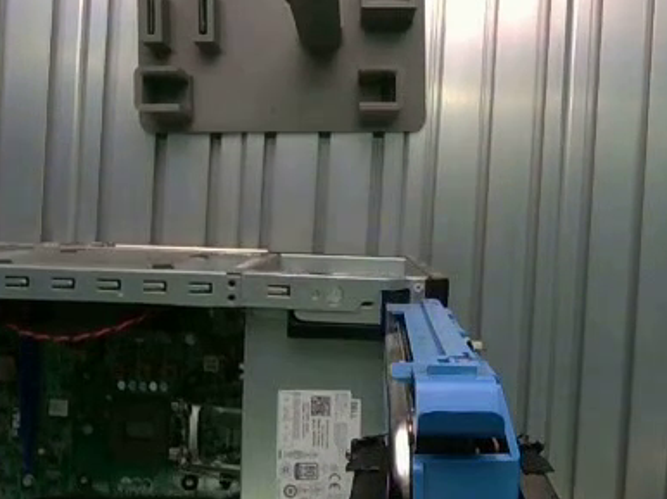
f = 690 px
I want to know how far point 451,423 is from the disk near 448,465. Report lengths in cm.

0.8

Could you figure out which of the disk near 448,465 and point 189,220 is farther away?

point 189,220

Tell which is farther away: point 242,73 or point 451,423.

point 242,73

From the camera, how far is point 260,114 (cm)?

49.9

what depth is point 574,182 at
Report lengths in cm.

49.7

how far is it point 574,182 to point 189,220
Report lengths in cm.

28.7

How far does point 591,230 lie from the point of view of this shot (cm)?

49.9

